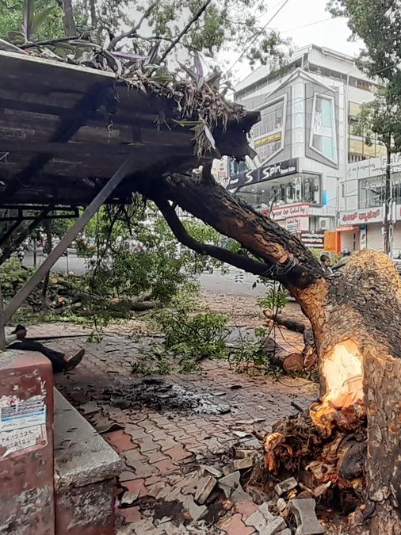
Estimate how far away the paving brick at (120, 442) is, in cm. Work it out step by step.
Edges: (103, 435), (138, 446)
Actual size ≈ 32.7 cm
Size in the image = sqrt((138 - 103)^2 + (446 - 435)^2) = 37 px
Focal length ≈ 450 px
Distance = focal length * actual size / size in the image = 450 * 32.7 / 37 = 397.7 cm
